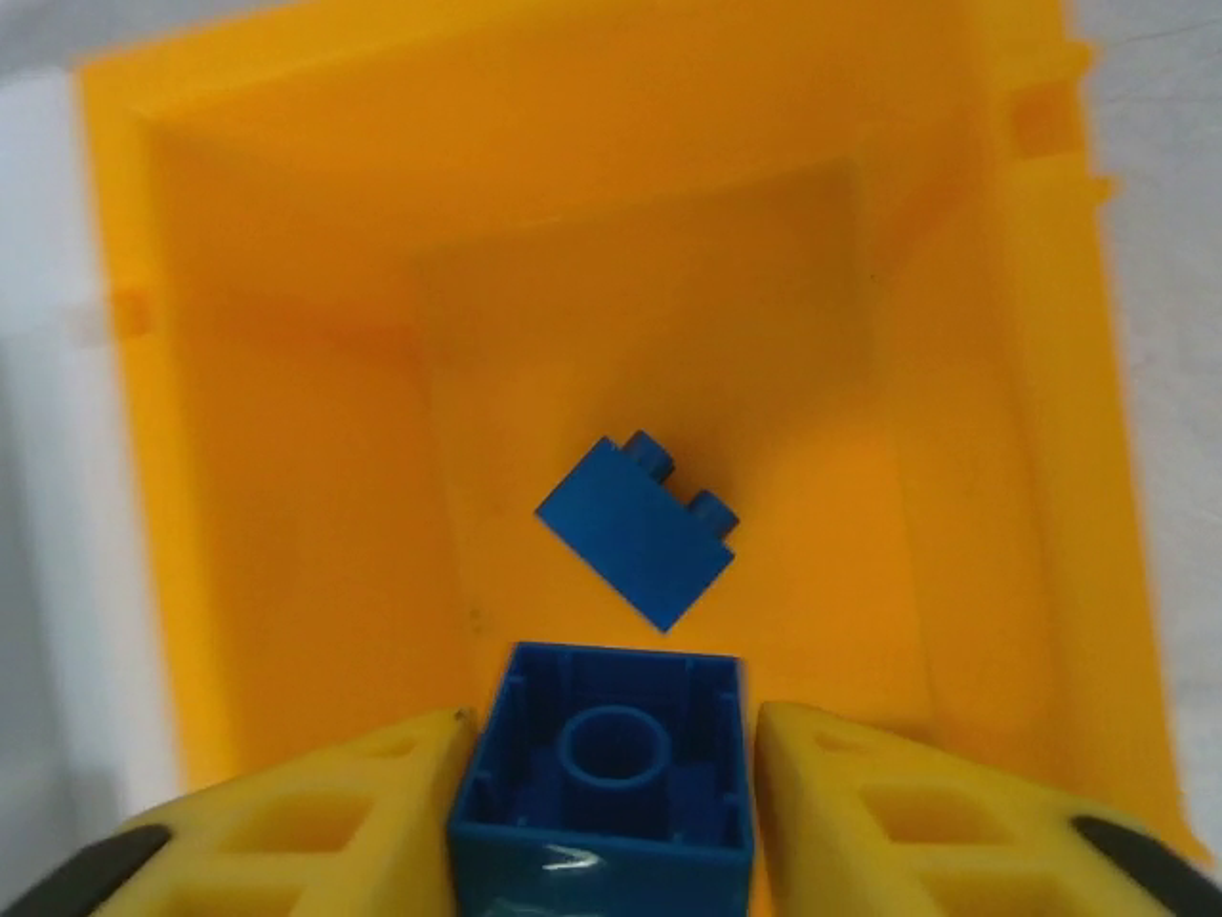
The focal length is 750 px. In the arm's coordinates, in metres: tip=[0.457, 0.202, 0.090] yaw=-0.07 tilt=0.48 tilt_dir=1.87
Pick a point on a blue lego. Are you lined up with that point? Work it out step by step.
Blue lego: pixel (604, 801)
Where the gripper would land: (614, 744)
Error right in the image ≈ 0.002 m
Error up in the image ≈ -0.001 m
Image right, in the arm's axes = (cos(yaw), sin(yaw)) = (cos(-0.07), sin(-0.07)) = (0.998, -0.070)
Image up, in the arm's axes = (-sin(yaw), cos(yaw)) = (0.070, 0.998)
Move = error right * image right + error up * image up = 0.002 * (0.998, -0.070) + (-0.001) * (0.070, 0.998) = (0.002, -0.001) m
Target = tip + move = (0.457, 0.202) + (0.002, -0.001) = (0.459, 0.201) m
Length of the move = sqrt(0.002^2 + (-0.001)^2) = 0.002 m
Lined up (within 0.02 m)? 0.002 < 0.02, so yes
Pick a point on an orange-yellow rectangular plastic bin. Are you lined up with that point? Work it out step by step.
Orange-yellow rectangular plastic bin: pixel (434, 243)
Where the gripper would land: (614, 744)
Error right in the image ≈ -0.049 m
Error up in the image ≈ 0.082 m
Image right, in the arm's axes = (cos(yaw), sin(yaw)) = (cos(-0.07), sin(-0.07)) = (0.998, -0.070)
Image up, in the arm's axes = (-sin(yaw), cos(yaw)) = (0.070, 0.998)
Move = error right * image right + error up * image up = -0.049 * (0.998, -0.070) + 0.082 * (0.070, 0.998) = (-0.043, 0.085) m
Target = tip + move = (0.457, 0.202) + (-0.043, 0.085) = (0.414, 0.287) m
Length of the move = sqrt((-0.043)^2 + 0.085^2) = 0.095 m
Lined up (within 0.02 m)? 0.095 >= 0.02, so no
